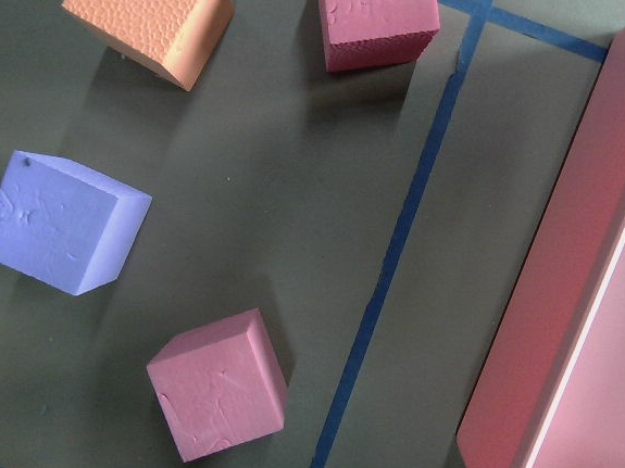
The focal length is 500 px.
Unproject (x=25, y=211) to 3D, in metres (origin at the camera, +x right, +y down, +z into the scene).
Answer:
(-0.153, -0.012, 0.272)

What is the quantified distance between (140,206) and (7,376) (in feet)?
0.49

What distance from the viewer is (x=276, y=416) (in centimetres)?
28.0

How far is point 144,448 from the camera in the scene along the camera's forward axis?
0.34 m

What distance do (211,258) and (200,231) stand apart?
19 millimetres

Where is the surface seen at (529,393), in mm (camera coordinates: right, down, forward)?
(114, 84, 261)

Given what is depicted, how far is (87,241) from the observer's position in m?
0.27

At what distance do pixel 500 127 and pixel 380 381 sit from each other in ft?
0.61

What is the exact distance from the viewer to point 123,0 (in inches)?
10.37

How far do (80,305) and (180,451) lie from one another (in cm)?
12.1

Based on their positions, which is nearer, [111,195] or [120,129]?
[111,195]

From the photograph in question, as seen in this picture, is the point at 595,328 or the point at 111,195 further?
the point at 595,328

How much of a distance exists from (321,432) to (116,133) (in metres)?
0.24

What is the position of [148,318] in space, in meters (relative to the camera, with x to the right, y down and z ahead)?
(-0.108, 0.056, 0.335)

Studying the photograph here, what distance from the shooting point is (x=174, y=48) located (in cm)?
27.0

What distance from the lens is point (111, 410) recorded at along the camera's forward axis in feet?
1.11

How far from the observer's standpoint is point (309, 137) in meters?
0.33

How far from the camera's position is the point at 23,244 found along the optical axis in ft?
0.90

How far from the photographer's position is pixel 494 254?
332 millimetres

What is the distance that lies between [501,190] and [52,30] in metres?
0.31

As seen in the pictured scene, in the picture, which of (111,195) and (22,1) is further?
(22,1)
